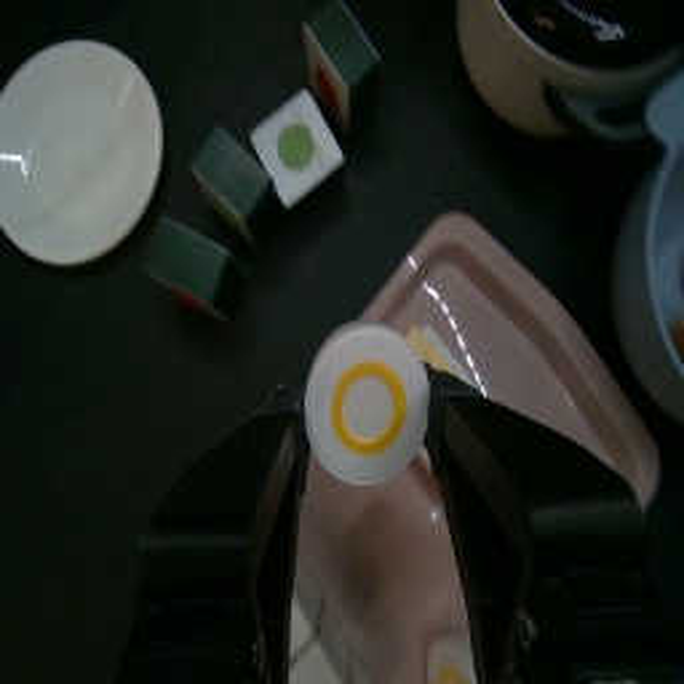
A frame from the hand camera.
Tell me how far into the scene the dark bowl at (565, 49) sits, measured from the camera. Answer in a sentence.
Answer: The camera is 18.2 centimeters from the dark bowl at (565, 49).
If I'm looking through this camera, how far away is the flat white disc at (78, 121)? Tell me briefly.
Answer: About 23.8 centimeters.
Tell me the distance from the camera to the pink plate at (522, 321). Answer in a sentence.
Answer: Its depth is about 22.0 centimeters.
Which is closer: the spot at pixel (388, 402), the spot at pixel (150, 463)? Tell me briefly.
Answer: The spot at pixel (388, 402), it seems.
